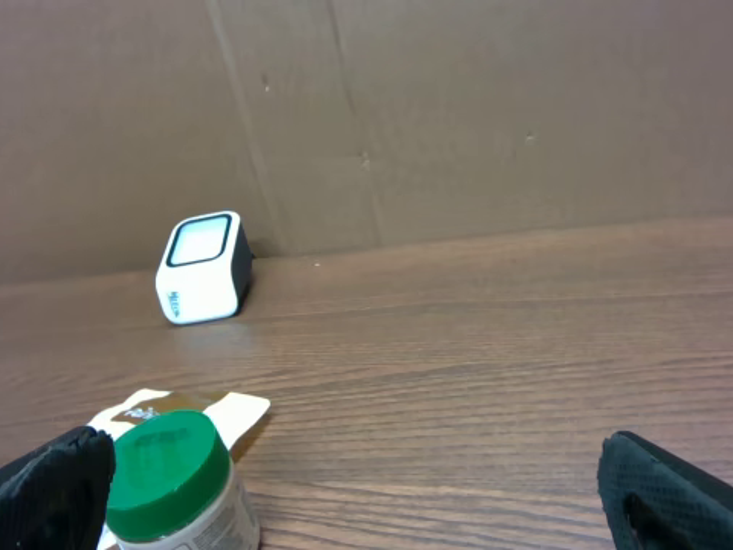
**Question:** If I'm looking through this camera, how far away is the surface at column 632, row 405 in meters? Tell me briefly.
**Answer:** Around 0.334 m.

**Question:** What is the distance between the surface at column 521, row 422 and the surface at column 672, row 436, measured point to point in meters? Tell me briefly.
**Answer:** approx 0.090 m

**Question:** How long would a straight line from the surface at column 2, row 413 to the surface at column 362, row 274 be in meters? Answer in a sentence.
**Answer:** I'd say 0.399 m.

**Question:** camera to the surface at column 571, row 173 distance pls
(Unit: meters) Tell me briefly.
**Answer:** Depth: 0.572 m.

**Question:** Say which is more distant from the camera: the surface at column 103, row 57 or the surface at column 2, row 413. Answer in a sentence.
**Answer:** That would be the surface at column 103, row 57.

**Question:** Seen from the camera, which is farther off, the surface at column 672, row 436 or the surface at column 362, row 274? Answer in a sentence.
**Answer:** The surface at column 362, row 274 is farther.

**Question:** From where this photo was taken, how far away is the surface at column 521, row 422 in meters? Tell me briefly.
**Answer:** Roughly 0.341 m.

